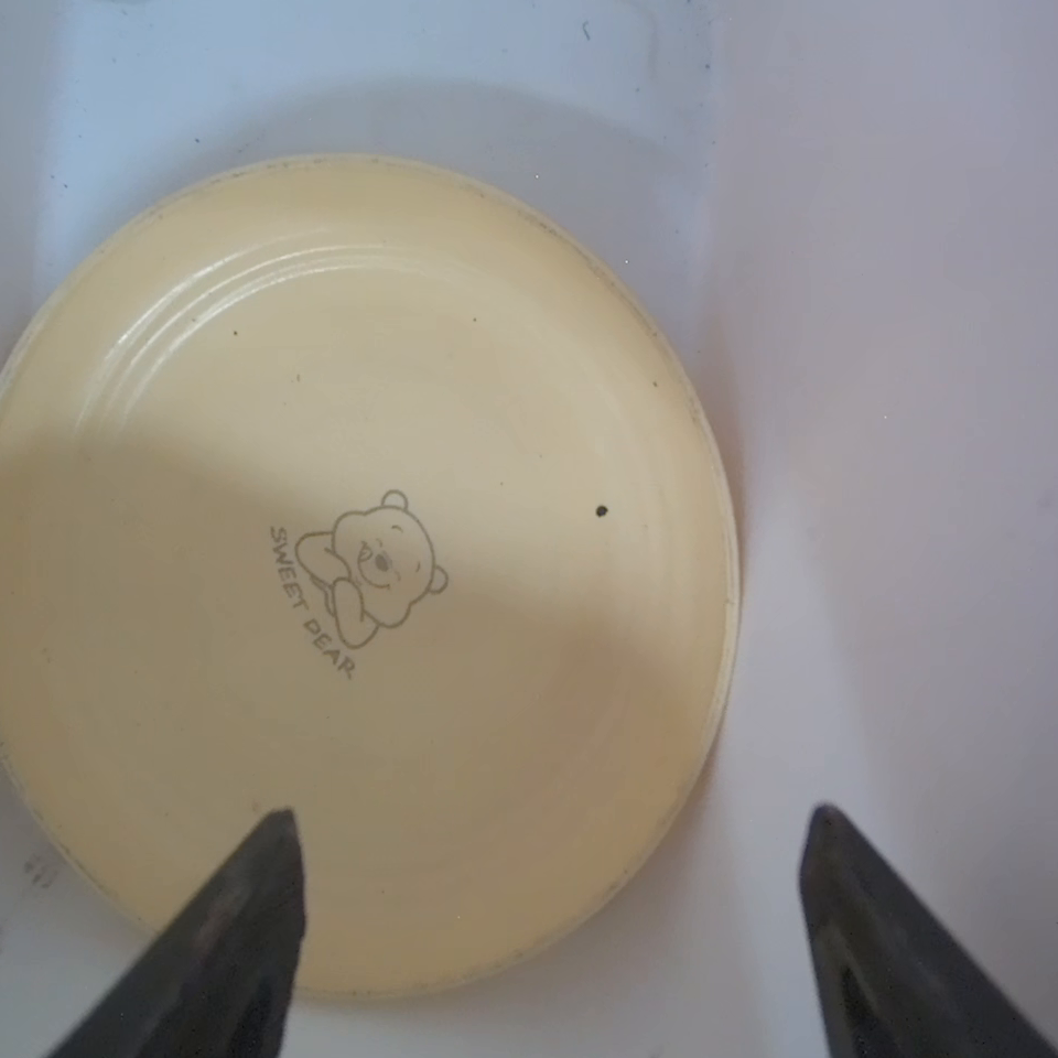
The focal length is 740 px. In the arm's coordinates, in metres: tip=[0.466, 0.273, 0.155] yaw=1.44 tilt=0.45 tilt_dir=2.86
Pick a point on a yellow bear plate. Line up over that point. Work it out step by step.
Yellow bear plate: pixel (342, 573)
Where the gripper would land: (512, 623)
Gap right in the image ≈ -0.044 m
Gap up in the image ≈ 0.013 m
Image right, in the arm's axes = (cos(yaw), sin(yaw)) = (cos(1.44), sin(1.44)) = (0.130, 0.991)
Image up, in the arm's axes = (-sin(yaw), cos(yaw)) = (-0.991, 0.130)
Move = gap right · image right + gap up · image up = -0.044 · (0.130, 0.991) + 0.013 · (-0.991, 0.130) = (-0.019, -0.042) m
Goal = tip + move = (0.466, 0.273) + (-0.019, -0.042) = (0.447, 0.231) m
Length of the move = √((-0.019)² + (-0.042)²) = 0.046 m
Lined up before moving (within 0.02 m)? 0.046 ≥ 0.02, so no
